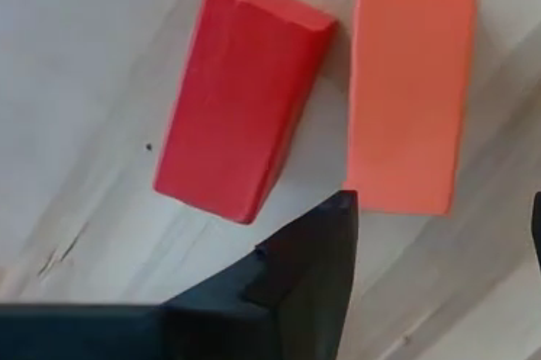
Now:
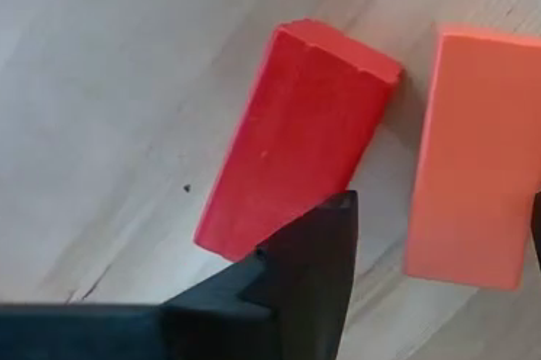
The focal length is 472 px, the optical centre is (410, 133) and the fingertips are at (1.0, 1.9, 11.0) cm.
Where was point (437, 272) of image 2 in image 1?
[376, 204]
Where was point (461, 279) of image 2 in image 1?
[400, 209]
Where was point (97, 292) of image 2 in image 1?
[77, 248]
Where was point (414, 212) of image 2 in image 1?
[350, 153]
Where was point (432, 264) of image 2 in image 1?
[372, 197]
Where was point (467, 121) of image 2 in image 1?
[387, 61]
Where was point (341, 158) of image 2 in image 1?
[280, 106]
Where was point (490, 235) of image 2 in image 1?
[419, 164]
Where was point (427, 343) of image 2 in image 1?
[384, 275]
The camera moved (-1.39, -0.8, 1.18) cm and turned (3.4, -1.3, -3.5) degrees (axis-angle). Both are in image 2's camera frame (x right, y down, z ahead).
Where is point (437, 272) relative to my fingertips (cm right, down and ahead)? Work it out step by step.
Same point in image 1: (376, 204)
Lens distortion: small
With the camera's turn undone = (376, 204) rotated by (-3.4, 1.3, 3.5) degrees = (381, 231)
Disparity in x = 381 - 437 = -56 px
Pixels from centre = 381 - 410 = -29 px
Depth = (focal length * move right - pixels from centre * move ahead) / disparity = (472 * (-1.39) - (-29) * 1.18) / (-56) = (-656.08 - (-34.22)) / (-56) = -621.86 / (-56) = 11.1 cm
Right of the camera = (x - centre x) * depth / focal length = (437 - 410) * 11.1 / 472 = 0.6 cm
Down from the camera = (y - centre y) * depth / focal length = (272 - 133) * 11.1 / 472 = 3.3 cm
Offset = (right, down, depth) - fingertips = (0.6, 3.3, 11.1) - (1.0, 1.9, 11.0) = (-0.4, 1.4, 0.1) cm
Between the fingers? maybe
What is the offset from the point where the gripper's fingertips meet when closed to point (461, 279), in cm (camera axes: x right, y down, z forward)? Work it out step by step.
Same point in image 1: (400, 209)
Lens distortion: small
With the camera's turn undone = (400, 209) rotated by (-3.4, 1.3, 3.5) degrees = (405, 238)
Disparity in x = 405 - 461 = -56 px
Pixels from centre = 405 - 410 = -5 px
Depth = (focal length * move right - pixels from centre * move ahead) / disparity = (472 * (-1.39) - (-5) * 1.18) / (-56) = (-656.08 - (-5.9)) / (-56) = -650.18 / (-56) = 11.6 cm
Right of the camera = (x - centre x) * depth / focal length = (461 - 410) * 11.6 / 472 = 1.3 cm
Down from the camera = (y - centre y) * depth / focal length = (279 - 133) * 11.6 / 472 = 3.6 cm
Offset = (right, down, depth) - fingertips = (1.3, 3.6, 11.6) - (1.0, 1.9, 11.0) = (0.3, 1.7, 0.6) cm
Between the fingers? no
